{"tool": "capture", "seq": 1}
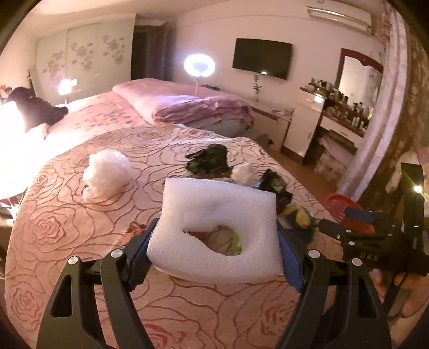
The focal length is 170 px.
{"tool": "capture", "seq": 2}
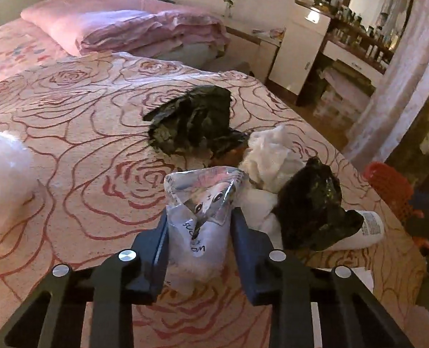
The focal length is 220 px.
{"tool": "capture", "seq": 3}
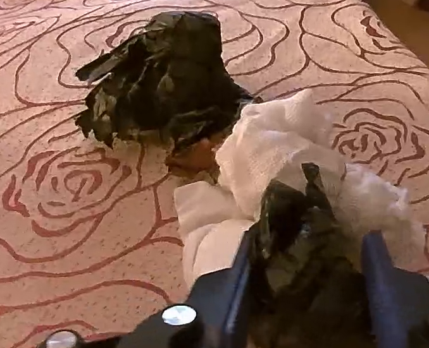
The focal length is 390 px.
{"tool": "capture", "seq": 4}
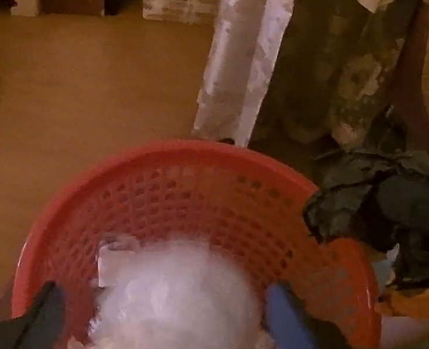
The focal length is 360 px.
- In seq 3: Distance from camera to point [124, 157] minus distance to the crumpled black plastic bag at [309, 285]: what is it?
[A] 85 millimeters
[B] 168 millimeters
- [A]
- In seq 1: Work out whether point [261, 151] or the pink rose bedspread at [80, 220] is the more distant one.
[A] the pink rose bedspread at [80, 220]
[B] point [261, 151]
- [B]
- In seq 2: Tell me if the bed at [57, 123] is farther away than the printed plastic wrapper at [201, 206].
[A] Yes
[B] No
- [A]
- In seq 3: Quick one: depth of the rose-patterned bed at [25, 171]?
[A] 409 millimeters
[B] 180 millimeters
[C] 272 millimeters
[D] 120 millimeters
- [B]
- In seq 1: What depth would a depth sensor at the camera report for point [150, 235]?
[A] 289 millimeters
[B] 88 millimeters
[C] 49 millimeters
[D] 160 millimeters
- [B]
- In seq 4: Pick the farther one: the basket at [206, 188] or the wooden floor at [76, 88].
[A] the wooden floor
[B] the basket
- [A]
